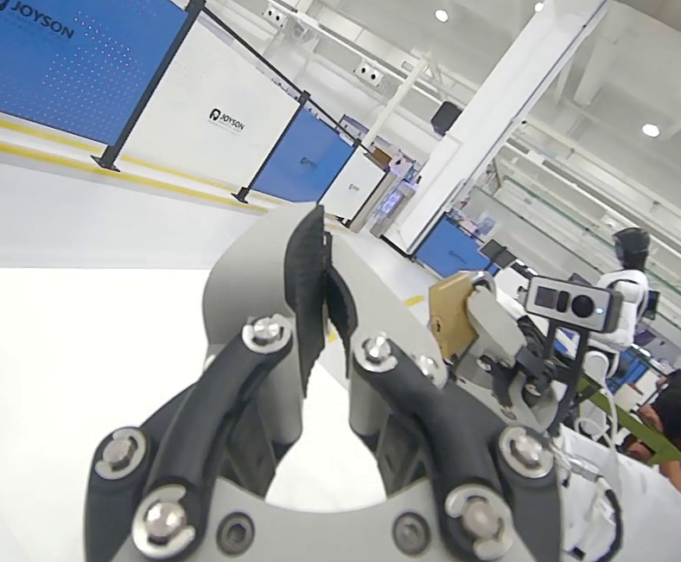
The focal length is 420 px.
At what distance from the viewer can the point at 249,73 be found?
2.858m

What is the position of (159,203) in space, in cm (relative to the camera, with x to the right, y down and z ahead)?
(-111.3, -47.3, 248.6)

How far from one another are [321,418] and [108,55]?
229.2 centimetres

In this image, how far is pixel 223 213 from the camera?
3.099 m

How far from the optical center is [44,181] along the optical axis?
6.033ft

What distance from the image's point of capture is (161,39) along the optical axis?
218.4 centimetres

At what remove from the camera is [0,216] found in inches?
58.07

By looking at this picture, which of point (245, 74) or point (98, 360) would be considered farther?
point (245, 74)

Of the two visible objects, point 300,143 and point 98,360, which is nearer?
point 98,360

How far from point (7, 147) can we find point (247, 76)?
1624 mm

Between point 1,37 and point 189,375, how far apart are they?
6.718 ft

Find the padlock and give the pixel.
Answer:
(453, 314)

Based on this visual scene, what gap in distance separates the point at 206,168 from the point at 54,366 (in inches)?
121.75

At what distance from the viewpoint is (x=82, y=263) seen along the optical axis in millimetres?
1598

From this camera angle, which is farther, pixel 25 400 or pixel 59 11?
pixel 59 11

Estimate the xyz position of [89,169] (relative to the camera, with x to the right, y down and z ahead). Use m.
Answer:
(-1.395, -0.612, 2.205)

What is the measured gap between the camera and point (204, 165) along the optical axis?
320.4cm

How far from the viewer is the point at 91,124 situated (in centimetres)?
223.8
